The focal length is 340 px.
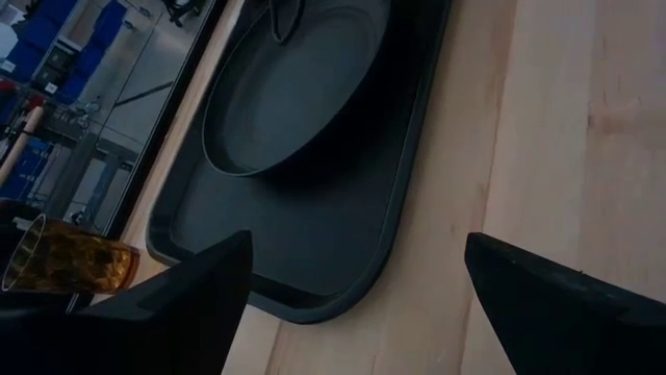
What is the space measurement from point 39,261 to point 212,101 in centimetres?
27.0

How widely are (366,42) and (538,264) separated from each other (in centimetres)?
29.8

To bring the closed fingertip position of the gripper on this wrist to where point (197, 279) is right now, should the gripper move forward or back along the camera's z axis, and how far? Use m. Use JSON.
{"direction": "back", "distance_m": 0.038}

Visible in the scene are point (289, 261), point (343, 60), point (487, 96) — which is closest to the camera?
point (487, 96)

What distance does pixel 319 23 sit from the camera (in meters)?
0.395

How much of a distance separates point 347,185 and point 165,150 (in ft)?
1.305

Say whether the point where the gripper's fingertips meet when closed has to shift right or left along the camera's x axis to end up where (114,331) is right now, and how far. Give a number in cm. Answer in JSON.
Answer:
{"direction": "left", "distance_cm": 4.2}

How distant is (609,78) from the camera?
0.663ft

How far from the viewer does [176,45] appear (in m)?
3.972

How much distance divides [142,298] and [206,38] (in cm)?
67.8

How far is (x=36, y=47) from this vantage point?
4571mm

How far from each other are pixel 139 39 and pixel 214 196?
579.1 cm

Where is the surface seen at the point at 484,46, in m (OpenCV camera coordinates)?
(0.116, -0.113, 0.261)

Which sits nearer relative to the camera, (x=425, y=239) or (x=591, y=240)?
(x=591, y=240)

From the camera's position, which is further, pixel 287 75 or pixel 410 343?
pixel 287 75

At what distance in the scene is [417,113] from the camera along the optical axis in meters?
0.259

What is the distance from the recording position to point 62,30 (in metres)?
4.684

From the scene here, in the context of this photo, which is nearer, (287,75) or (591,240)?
(591,240)

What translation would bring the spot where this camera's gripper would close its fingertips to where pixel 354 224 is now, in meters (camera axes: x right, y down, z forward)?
(0.004, 0.007, 0.151)

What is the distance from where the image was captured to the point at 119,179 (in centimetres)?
285.7

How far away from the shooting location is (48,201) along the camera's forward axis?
2.246 meters

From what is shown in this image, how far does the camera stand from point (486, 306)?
0.096 meters

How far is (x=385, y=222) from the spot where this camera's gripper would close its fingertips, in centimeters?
13.2

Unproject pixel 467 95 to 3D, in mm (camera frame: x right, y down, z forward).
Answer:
(101, -73, 255)

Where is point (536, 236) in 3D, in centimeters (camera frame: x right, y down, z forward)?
(11.7, 2.7, 19.5)

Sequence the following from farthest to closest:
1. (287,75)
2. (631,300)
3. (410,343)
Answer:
(287,75)
(410,343)
(631,300)
